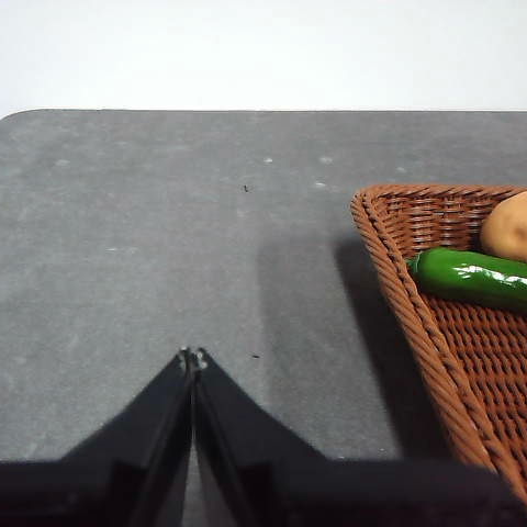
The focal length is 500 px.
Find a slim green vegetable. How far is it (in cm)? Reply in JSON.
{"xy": [446, 273], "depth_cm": 31.6}
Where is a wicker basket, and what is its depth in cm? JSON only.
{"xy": [473, 350], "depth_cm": 28.8}
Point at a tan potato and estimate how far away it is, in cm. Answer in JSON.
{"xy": [507, 235], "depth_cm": 31.7}
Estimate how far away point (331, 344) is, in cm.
31.2
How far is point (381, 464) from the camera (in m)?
0.056
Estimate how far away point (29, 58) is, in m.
0.708
